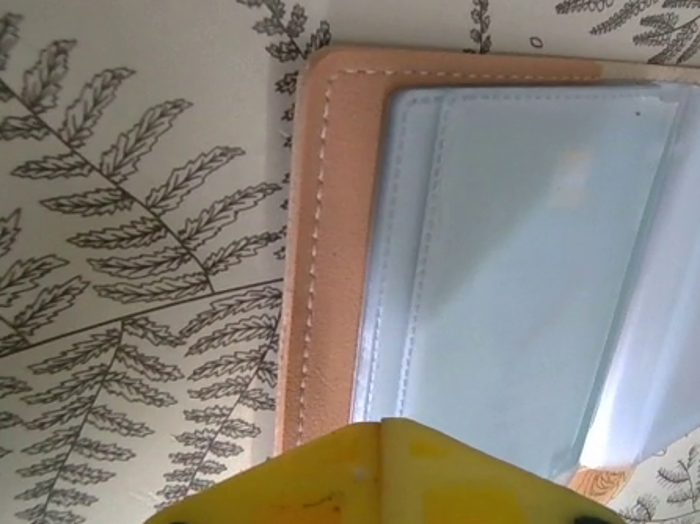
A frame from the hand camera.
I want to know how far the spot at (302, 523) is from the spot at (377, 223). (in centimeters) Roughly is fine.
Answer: Approximately 4 centimeters.
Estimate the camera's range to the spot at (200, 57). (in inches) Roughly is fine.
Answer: Looks like 3 inches.
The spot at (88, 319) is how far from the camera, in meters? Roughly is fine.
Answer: The spot at (88, 319) sits about 0.08 meters away.
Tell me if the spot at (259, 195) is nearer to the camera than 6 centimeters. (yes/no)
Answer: no
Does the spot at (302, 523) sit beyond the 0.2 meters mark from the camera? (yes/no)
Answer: no
